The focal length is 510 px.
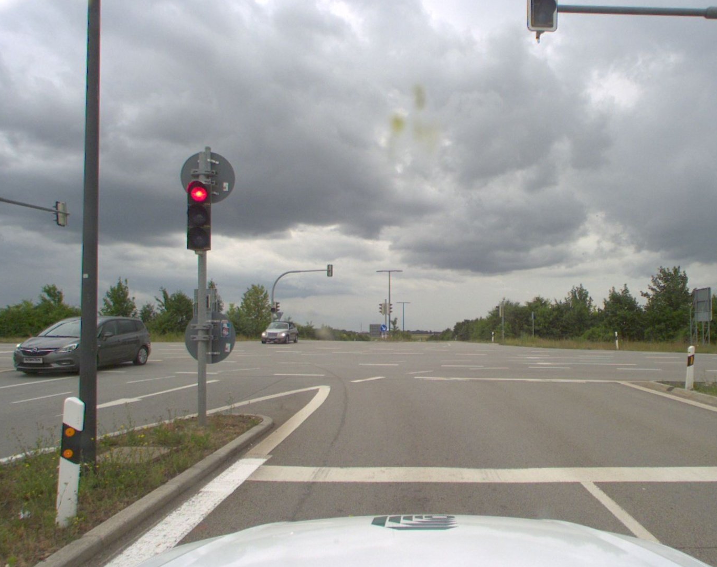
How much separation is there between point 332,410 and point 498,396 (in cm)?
368

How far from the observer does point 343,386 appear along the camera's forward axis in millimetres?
11911

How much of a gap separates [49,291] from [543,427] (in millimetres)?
45335

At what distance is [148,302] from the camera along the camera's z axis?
47611 millimetres

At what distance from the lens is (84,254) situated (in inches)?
168

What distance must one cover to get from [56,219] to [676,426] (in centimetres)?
2480

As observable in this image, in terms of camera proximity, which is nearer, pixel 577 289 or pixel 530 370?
pixel 530 370

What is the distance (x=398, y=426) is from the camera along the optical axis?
7.36 m

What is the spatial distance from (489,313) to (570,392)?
47116 millimetres

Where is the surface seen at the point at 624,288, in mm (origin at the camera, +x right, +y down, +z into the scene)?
(23256, 434, 42173)

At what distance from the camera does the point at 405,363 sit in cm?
1853

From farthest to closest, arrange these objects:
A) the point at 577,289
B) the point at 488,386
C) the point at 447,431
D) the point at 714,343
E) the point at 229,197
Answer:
1. the point at 577,289
2. the point at 714,343
3. the point at 488,386
4. the point at 229,197
5. the point at 447,431

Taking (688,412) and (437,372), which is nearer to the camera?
(688,412)

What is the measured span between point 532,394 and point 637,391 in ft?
8.48

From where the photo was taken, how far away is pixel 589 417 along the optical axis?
778 centimetres

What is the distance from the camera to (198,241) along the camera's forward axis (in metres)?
7.21

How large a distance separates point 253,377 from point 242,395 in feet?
10.8

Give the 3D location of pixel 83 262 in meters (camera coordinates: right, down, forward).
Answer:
(-2.59, -0.18, 5.16)

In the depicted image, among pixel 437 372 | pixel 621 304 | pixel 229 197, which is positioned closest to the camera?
pixel 229 197

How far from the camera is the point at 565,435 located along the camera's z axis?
654 cm

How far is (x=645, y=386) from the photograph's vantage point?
1157 centimetres

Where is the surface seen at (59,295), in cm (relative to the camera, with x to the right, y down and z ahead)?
(-2386, 112, 4373)

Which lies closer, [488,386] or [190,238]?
[190,238]
